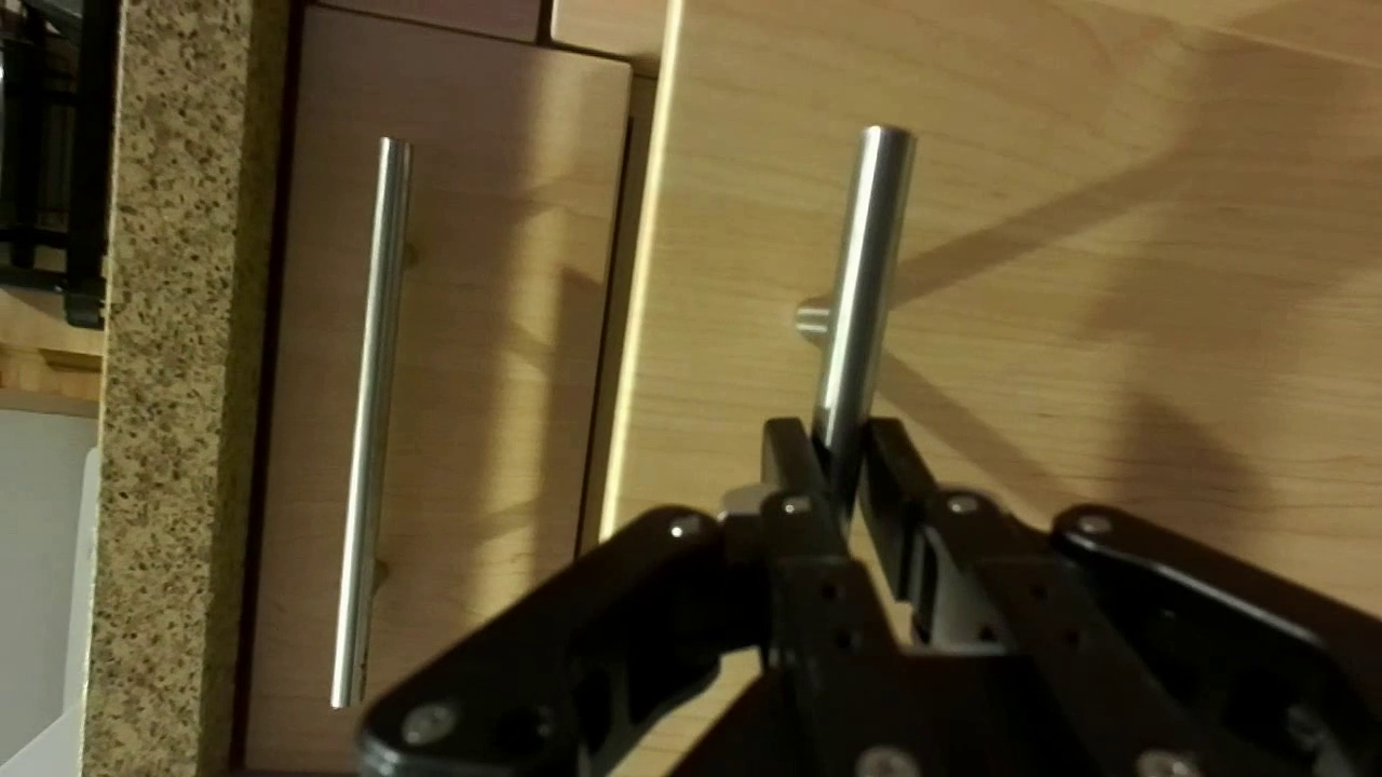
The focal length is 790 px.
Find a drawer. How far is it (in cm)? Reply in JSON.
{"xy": [505, 111], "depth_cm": 30.5}
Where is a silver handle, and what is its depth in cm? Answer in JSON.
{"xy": [395, 152], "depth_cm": 27.4}
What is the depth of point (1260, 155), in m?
0.189
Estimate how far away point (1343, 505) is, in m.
0.209
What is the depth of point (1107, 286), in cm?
19.2
